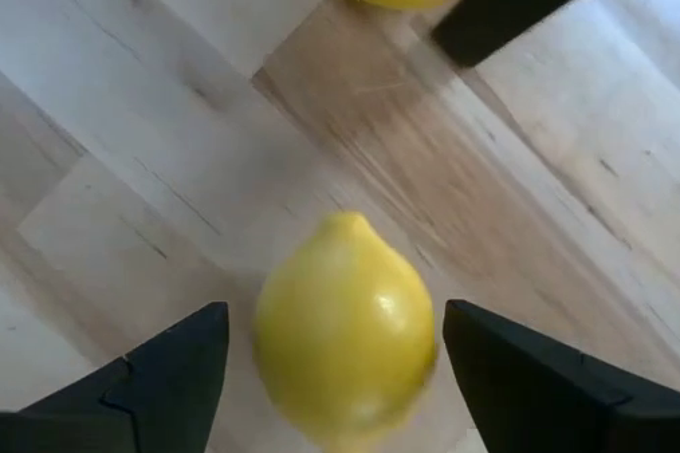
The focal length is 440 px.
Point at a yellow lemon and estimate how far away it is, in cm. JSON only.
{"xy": [344, 326], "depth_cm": 9.3}
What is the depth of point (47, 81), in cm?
11.7
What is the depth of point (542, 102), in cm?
13.1
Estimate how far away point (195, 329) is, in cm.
8.6
